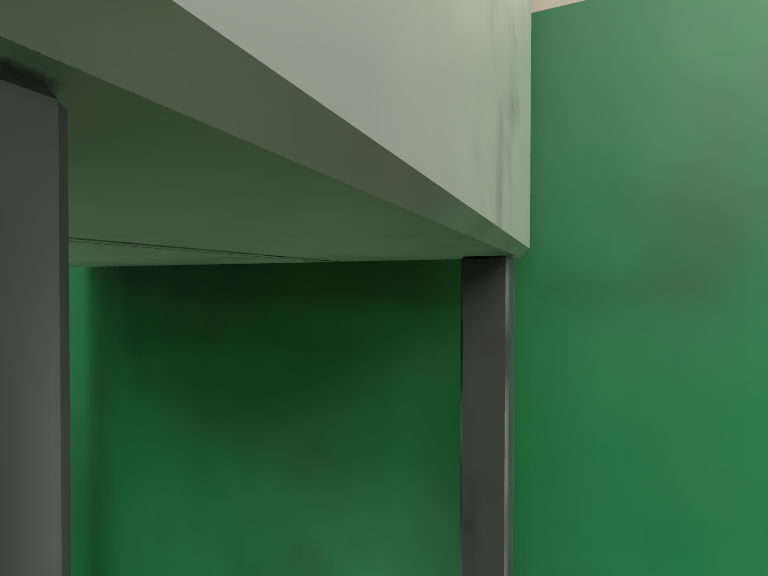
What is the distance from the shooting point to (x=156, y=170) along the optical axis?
4.33 inches

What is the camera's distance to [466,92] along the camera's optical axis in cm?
21.2

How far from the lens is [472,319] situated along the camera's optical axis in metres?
0.463

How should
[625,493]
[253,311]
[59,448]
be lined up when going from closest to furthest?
[59,448]
[625,493]
[253,311]

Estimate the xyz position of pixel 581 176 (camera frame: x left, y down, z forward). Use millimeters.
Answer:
(-231, -130, 514)

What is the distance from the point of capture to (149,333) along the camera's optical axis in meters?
0.810

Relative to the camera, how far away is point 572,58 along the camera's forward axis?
517mm

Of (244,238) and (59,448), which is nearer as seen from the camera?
(59,448)

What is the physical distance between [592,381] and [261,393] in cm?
48.5

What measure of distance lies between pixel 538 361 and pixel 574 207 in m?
0.189

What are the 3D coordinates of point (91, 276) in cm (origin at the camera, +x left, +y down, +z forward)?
(58.2, -2.3, 87.5)

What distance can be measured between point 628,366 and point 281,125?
1.701 ft

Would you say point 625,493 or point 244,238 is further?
point 625,493

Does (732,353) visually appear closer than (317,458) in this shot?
Yes

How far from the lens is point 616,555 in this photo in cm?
50.4

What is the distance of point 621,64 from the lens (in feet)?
1.629

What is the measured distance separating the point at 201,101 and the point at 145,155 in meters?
0.032

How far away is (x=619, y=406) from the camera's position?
1.644 feet

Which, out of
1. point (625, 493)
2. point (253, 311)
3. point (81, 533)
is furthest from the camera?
point (81, 533)

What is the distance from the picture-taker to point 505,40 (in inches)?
12.67

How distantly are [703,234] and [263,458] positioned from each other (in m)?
0.672

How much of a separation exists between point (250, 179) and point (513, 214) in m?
0.289

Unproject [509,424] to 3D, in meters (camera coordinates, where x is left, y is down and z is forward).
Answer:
(-0.131, 0.143, 0.460)
